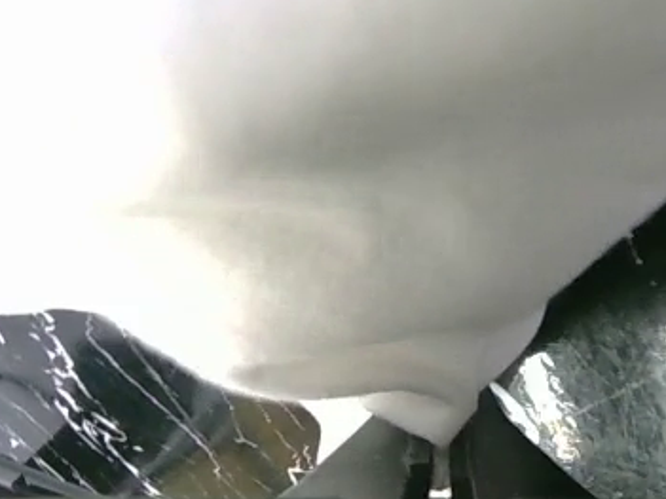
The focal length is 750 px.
- How do the surface at column 323, row 82 and the surface at column 111, row 496 compare, which is closer to the camera?
= surface at column 323, row 82
- camera to the surface at column 482, row 338 distance pls
Report lengths in metres.
= 0.124
- At what distance from the camera does the fabric at column 462, row 95 appear? Report lengths in metres.
= 0.099
- Quick check: how far is the fabric at column 462, row 95 from the surface at column 482, row 338? Report lengths in metres.
= 0.044
- How far back from the lens is the surface at column 128, row 61? Report lengths in metres.
= 0.132
- In this photo, does the surface at column 524, row 249 lie less than 0.2 m from the point the shot was taken from? Return a boolean.
= True
- How much distance separates the camera from the surface at column 211, row 8? Report lengths in metres.
= 0.113
- Quick one: depth of the surface at column 418, row 304? Report lengths in metres.
= 0.119
